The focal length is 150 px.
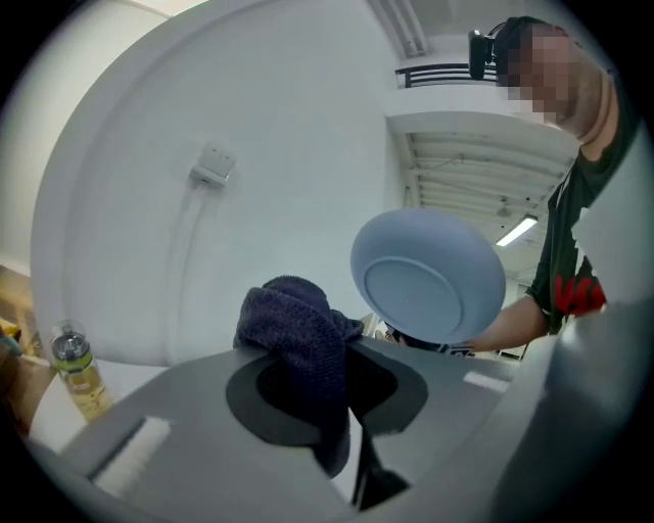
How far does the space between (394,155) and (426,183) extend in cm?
104.4

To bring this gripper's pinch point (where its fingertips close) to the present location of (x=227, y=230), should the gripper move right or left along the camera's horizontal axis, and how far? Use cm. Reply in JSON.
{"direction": "left", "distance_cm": 26.2}

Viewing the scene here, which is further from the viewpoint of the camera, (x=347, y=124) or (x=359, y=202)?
(x=359, y=202)

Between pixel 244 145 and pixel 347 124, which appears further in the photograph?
pixel 347 124

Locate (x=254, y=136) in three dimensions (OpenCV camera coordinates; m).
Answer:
(-0.197, -0.349, 0.344)

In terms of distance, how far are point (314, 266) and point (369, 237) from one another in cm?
47.4

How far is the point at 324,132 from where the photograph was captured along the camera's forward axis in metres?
0.53

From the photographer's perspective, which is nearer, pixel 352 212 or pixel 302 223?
pixel 302 223

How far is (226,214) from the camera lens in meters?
0.35

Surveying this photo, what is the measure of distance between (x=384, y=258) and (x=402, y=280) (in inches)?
1.72

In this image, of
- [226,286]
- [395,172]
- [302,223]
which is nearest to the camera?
[226,286]

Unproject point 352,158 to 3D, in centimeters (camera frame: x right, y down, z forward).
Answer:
(14.4, -53.2, 72.2)

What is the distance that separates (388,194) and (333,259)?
0.94m

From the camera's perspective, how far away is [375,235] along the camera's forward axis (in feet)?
0.65

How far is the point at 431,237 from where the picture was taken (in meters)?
0.15

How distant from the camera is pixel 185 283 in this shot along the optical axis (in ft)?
0.97

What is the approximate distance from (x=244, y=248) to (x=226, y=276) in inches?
3.65

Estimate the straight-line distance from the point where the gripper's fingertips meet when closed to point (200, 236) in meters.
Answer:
0.38

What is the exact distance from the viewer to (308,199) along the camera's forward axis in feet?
1.83

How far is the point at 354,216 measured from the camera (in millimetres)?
851

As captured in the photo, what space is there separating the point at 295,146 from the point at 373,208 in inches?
29.35

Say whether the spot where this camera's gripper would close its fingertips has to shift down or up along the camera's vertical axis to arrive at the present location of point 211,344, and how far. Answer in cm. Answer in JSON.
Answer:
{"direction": "down", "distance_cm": 20.0}

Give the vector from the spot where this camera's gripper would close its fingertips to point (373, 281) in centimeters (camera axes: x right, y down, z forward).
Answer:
(7.2, -1.7, 13.4)

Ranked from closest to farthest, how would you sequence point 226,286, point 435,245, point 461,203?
point 435,245 < point 226,286 < point 461,203

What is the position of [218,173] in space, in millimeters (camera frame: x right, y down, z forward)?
(-244, -198, 284)

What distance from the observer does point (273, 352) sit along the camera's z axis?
75 millimetres

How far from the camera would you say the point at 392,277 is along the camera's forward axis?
0.21 meters
